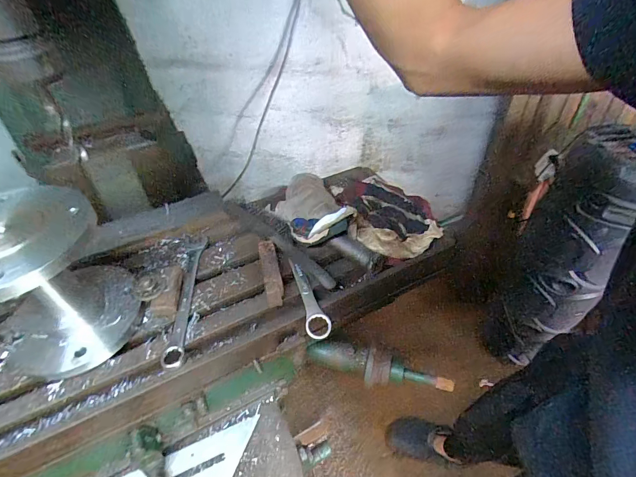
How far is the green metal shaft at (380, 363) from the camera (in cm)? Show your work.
Edge pixels: (310, 343), (449, 392)
Physical size across the line of sight ~ 22.2 cm
Size in the image = sqrt((449 - 310)**2 + (392 - 343)**2) = 147 px
Focal length ~ 350 px
Depth = focal length * physical size / size in the image = 350 * 22.2 / 147 = 52.9 cm
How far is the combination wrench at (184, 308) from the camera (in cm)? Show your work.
Edge pixels: (198, 238), (170, 368)
Physical size across the line of sight ~ 19.1 cm
Size in the image = sqrt((198 - 170)**2 + (368 - 238)**2) = 133 px
Depth = focal length * physical size / size in the image = 350 * 19.1 / 133 = 50.3 cm
